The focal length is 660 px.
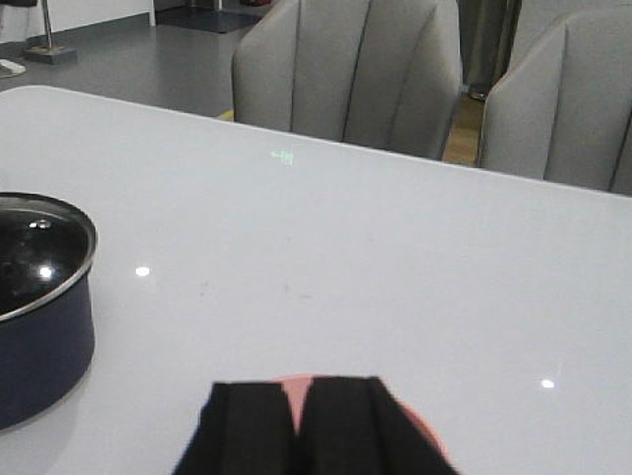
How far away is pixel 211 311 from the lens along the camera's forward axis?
546 millimetres

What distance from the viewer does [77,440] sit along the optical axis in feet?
1.351

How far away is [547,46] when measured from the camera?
1122 millimetres

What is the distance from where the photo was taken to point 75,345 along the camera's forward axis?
433 mm

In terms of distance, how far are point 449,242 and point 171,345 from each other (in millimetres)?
312

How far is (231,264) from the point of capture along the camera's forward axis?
61.7 cm

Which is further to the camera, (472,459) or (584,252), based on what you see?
(584,252)

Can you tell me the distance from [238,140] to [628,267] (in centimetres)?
50.8

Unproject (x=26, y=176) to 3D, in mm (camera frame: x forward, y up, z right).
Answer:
(769, 71, -341)

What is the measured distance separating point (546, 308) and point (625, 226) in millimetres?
212

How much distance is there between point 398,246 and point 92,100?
0.615 meters

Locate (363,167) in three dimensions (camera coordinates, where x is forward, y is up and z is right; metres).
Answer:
(0.844, 0.089, 0.061)

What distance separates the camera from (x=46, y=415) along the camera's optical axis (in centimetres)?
42.9

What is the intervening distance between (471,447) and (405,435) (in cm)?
36.7

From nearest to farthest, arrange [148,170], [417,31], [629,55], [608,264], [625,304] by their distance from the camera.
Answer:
1. [625,304]
2. [608,264]
3. [148,170]
4. [629,55]
5. [417,31]

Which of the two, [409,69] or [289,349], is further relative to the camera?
[409,69]

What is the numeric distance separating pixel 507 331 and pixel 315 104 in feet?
2.886

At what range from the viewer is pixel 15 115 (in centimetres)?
95.4

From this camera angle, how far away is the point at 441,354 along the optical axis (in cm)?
51.5

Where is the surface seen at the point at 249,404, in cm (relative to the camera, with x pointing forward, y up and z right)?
(9.9, -2.5, -1.0)

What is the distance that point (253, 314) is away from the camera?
21.56 inches

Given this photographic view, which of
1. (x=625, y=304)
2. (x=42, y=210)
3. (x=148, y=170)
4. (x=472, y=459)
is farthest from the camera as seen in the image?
(x=148, y=170)

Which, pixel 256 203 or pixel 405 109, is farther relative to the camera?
pixel 405 109
